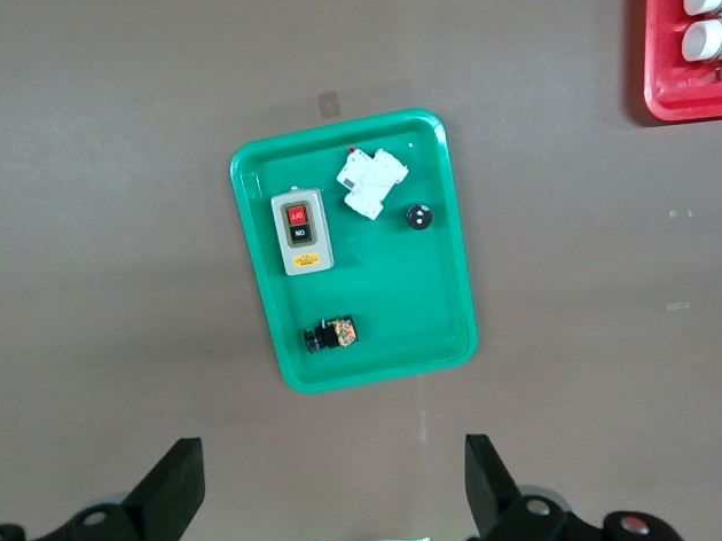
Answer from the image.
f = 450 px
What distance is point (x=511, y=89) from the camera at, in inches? 21.3
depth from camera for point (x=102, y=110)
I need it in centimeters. 54.7
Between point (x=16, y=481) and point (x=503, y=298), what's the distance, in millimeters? 759
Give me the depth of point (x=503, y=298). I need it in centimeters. 59.5
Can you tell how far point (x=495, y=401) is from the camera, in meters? 0.627
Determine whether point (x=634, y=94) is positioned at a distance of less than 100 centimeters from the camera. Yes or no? Yes
